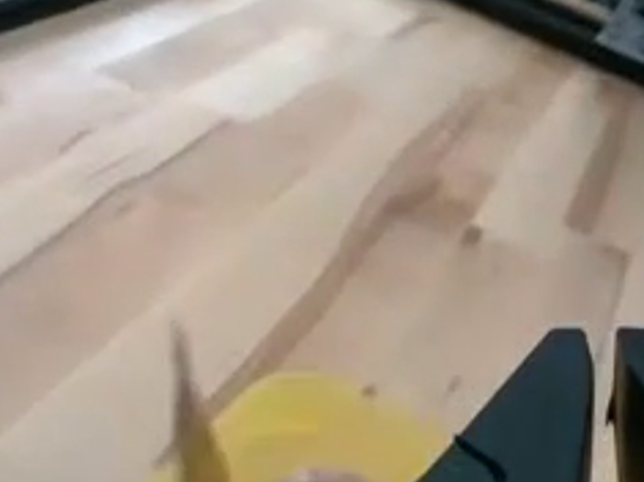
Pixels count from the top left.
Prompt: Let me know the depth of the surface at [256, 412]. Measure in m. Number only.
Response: 0.251

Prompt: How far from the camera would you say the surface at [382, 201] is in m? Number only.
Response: 0.474

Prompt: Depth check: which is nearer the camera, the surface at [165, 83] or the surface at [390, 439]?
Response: surface at [390, 439]

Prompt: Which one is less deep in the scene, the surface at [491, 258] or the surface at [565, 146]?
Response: surface at [491, 258]

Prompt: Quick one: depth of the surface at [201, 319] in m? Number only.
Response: 0.373

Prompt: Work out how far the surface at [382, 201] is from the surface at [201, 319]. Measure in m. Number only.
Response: 0.138

